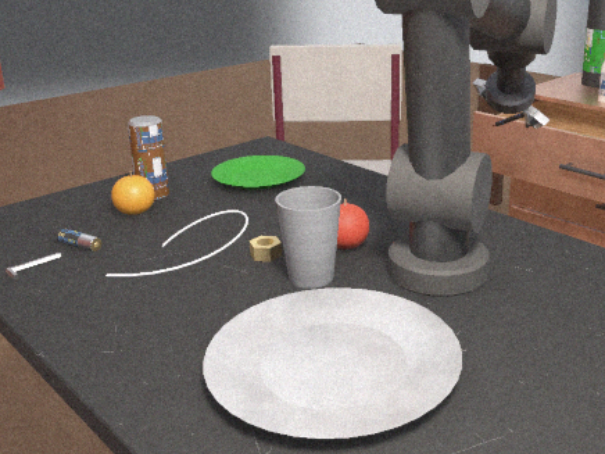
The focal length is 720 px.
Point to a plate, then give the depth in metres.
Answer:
[258,171], 1.316 metres

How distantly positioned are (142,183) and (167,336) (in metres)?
0.371

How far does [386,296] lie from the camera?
85.7 centimetres

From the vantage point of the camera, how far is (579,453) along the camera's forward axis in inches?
24.75

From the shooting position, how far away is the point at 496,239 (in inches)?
40.34

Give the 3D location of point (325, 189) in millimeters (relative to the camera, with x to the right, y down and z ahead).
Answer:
(30, -49, 930)

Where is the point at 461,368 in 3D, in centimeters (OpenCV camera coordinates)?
(15.9, 14.0, 71.9)

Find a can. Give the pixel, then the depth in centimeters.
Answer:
(149,153), 117.4 centimeters

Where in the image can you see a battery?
[79,239]

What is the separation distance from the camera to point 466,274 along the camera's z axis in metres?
0.873

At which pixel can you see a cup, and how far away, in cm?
[310,233], 88.0 cm

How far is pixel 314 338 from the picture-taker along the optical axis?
2.655 feet

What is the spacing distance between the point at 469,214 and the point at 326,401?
28.0 centimetres

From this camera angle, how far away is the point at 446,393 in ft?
2.248

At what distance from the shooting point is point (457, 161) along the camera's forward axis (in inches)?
32.79

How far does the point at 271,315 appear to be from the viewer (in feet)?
2.754
